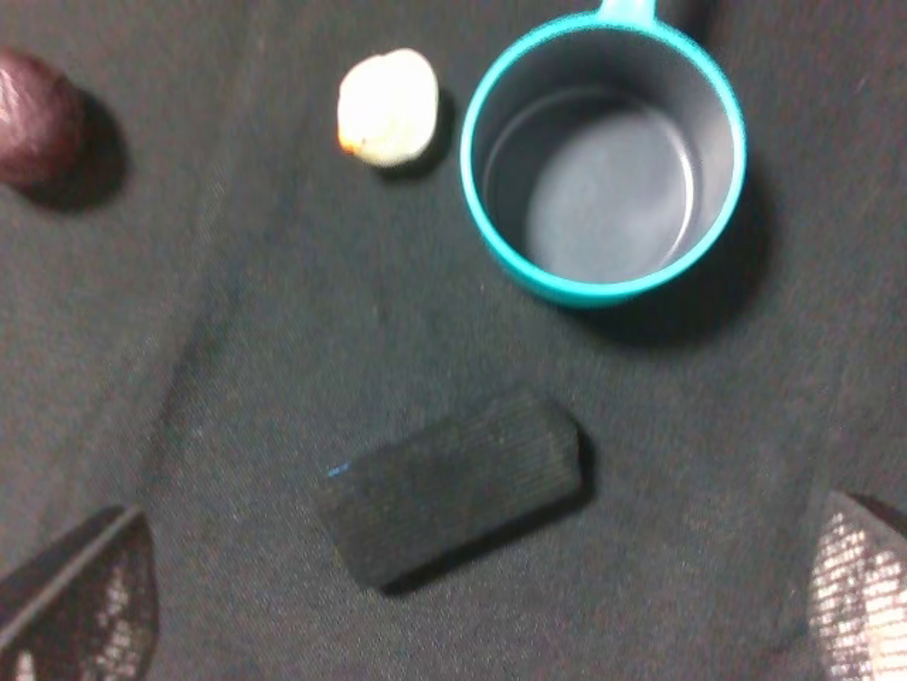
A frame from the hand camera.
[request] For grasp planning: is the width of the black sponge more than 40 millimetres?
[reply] Yes.
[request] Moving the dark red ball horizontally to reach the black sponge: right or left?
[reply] Right.
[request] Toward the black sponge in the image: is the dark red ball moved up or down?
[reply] Down.
